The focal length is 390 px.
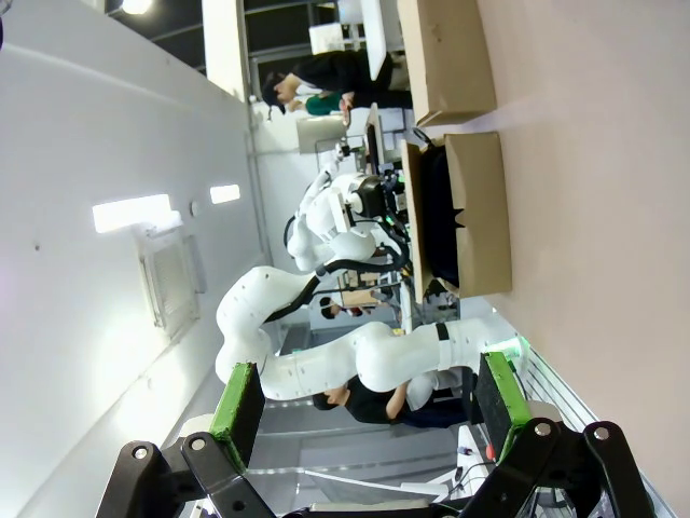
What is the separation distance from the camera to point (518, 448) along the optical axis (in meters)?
0.089

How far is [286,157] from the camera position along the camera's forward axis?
5.517 meters

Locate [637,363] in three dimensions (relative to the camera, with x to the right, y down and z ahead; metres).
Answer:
(0.256, 0.084, 0.269)

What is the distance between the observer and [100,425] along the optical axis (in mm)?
1779

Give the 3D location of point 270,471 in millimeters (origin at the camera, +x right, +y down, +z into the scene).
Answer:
(-789, 2145, 3699)

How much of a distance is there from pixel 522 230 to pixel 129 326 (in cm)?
245.3

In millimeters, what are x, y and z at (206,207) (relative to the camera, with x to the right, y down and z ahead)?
(-1416, -604, 3811)

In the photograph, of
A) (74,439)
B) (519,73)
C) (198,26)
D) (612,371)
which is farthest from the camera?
(198,26)

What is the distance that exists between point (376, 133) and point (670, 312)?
7.302 ft

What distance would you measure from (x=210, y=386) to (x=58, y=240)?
2.054 metres

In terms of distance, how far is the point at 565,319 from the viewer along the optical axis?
40.5 centimetres

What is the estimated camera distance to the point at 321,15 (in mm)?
5217

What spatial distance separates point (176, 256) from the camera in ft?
10.042

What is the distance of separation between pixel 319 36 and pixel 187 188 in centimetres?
188.8

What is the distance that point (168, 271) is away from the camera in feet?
9.486

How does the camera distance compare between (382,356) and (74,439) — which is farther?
(74,439)

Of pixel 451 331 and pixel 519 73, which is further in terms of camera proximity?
pixel 451 331

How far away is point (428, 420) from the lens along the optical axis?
3037mm

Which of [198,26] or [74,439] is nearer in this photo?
[74,439]

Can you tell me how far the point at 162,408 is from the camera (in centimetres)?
245.6

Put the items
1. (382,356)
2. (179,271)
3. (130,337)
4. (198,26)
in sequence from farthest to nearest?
(198,26) → (179,271) → (130,337) → (382,356)

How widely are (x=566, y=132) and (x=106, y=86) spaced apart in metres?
2.787

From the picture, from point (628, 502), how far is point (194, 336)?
11.348 ft
